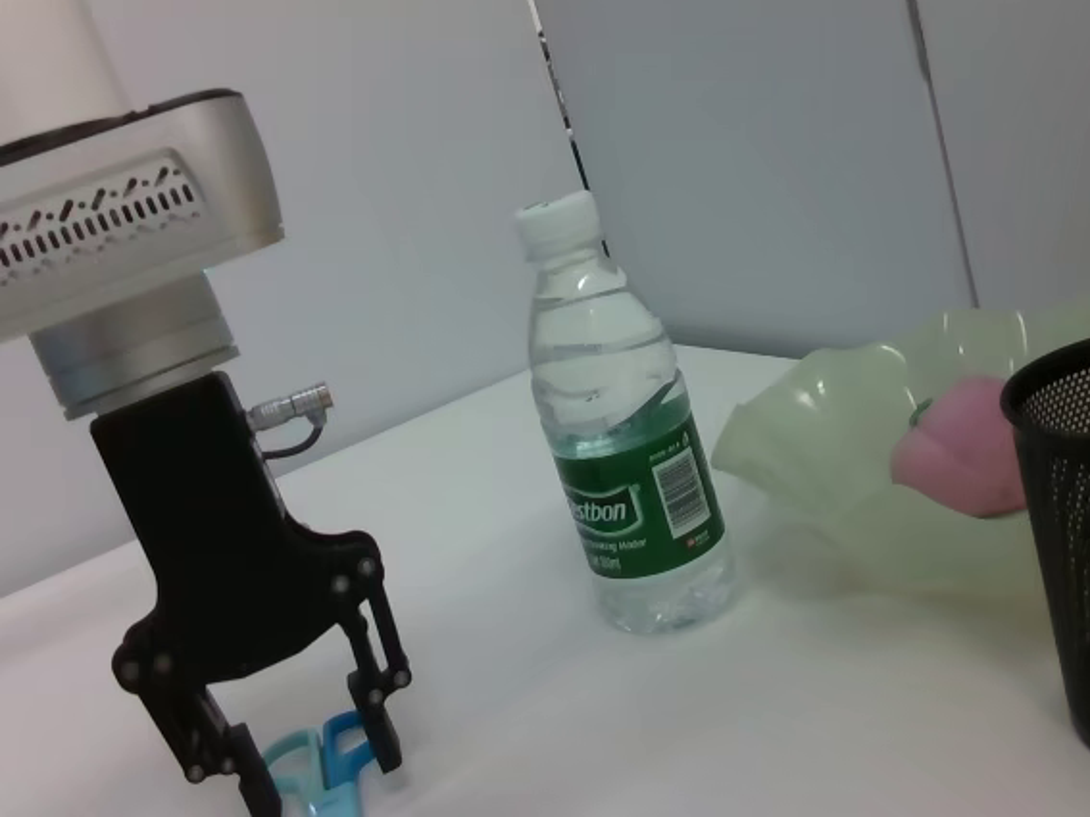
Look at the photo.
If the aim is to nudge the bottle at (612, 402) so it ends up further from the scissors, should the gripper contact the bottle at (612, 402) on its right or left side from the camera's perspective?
Left

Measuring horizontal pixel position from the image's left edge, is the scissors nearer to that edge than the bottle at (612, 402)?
Yes

